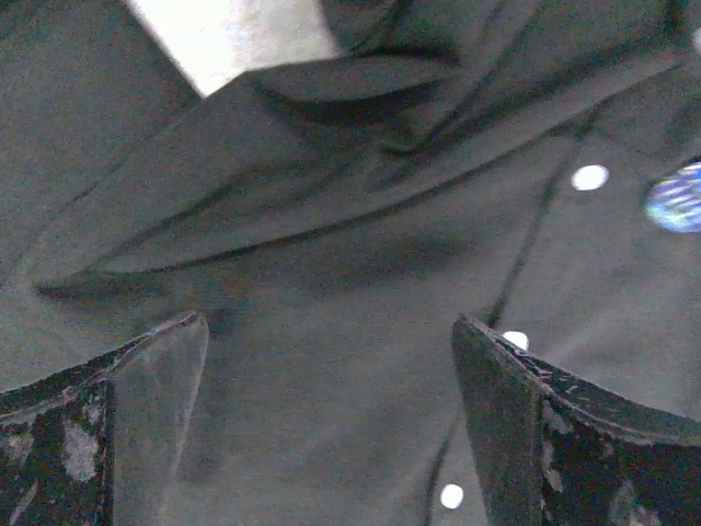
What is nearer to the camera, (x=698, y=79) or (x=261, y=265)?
(x=261, y=265)

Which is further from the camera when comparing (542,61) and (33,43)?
(542,61)

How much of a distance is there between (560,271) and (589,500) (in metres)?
0.177

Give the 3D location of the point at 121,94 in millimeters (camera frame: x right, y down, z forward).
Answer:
(-75, -55, 152)

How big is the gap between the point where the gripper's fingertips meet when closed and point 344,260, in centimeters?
4.7

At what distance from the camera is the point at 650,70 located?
21.2cm

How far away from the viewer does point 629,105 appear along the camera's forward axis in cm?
21.1

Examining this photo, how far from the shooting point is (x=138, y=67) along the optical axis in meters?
0.152

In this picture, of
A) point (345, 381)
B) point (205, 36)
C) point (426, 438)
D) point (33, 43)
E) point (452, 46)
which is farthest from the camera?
point (426, 438)

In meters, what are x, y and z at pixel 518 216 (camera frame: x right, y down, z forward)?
(0.075, -0.021, 0.211)

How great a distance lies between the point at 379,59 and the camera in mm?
175

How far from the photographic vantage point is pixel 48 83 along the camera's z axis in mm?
142

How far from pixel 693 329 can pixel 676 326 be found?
0.013 metres

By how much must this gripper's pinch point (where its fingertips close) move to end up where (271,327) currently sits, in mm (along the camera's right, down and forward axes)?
(-24, 7, 40)

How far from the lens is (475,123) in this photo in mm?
193

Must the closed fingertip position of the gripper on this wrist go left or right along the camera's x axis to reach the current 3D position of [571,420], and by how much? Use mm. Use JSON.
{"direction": "right", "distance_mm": 41}

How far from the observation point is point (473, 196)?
0.201 meters

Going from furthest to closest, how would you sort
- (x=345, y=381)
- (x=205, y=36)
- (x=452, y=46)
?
(x=345, y=381) → (x=452, y=46) → (x=205, y=36)

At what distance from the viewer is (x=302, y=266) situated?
18.7cm

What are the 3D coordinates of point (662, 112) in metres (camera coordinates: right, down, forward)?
(0.141, -0.068, 0.214)

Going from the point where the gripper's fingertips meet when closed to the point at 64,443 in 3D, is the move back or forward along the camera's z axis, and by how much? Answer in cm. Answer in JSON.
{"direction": "back", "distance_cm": 7.6}

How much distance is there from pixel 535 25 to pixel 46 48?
6.95 inches

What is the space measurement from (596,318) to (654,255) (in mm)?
45

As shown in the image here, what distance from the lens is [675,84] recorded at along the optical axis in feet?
0.704

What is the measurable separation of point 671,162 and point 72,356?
27.0cm

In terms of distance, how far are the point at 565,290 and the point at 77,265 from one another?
211 millimetres

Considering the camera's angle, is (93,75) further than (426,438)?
No
